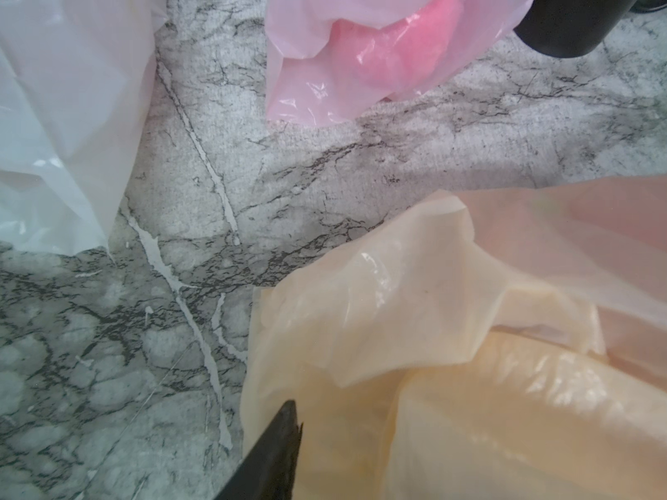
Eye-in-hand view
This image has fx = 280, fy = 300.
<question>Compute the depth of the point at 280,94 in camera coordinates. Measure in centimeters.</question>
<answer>About 18.0 cm.</answer>
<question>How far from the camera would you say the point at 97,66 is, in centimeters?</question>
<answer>About 12.2 cm.</answer>
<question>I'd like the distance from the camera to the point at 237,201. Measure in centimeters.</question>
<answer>18.0 cm, roughly.</answer>
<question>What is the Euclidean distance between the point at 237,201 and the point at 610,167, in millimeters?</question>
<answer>Somewhere around 253 mm.</answer>
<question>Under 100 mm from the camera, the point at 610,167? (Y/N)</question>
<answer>N</answer>
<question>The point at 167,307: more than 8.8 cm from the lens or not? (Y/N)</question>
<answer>Y</answer>
